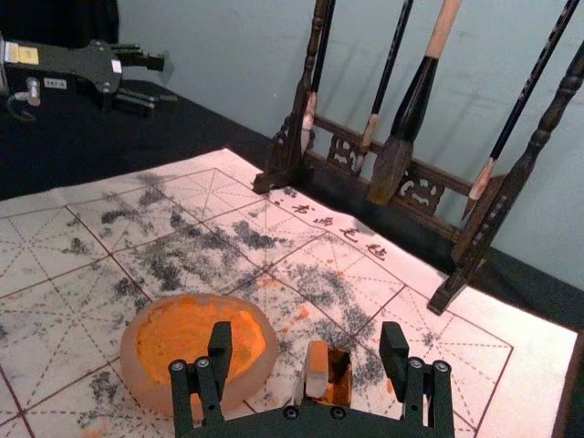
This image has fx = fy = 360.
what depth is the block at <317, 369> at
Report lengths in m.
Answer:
approx. 0.185m
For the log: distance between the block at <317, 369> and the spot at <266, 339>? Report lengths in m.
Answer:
approx. 0.075m
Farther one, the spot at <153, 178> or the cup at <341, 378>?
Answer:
the spot at <153, 178>
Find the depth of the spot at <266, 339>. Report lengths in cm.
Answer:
approx. 25.3cm
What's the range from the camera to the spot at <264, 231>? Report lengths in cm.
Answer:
approx. 39.4cm
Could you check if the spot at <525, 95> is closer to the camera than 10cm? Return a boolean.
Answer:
false
